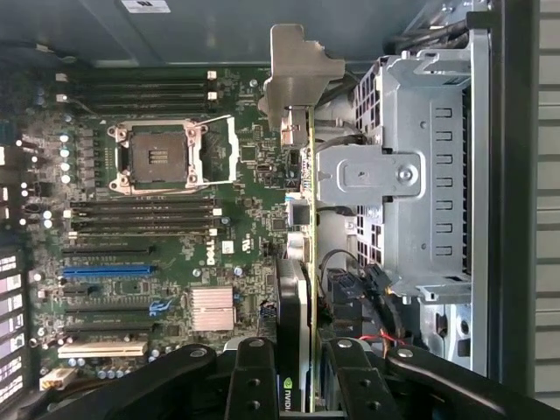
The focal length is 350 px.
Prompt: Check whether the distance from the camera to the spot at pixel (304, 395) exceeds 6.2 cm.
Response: yes

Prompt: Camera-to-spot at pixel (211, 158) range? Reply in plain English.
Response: The range from the camera to the spot at pixel (211, 158) is 35.6 cm.

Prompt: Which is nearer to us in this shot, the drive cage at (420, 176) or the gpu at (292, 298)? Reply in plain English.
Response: Of the drive cage at (420, 176) and the gpu at (292, 298), the lower depth value goes to the gpu.

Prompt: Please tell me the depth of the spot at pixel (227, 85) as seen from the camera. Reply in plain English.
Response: From the lens, the spot at pixel (227, 85) is about 35.3 cm away.

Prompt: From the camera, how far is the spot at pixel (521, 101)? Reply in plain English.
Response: From the viewpoint of this photo, the spot at pixel (521, 101) is 21.2 cm away.

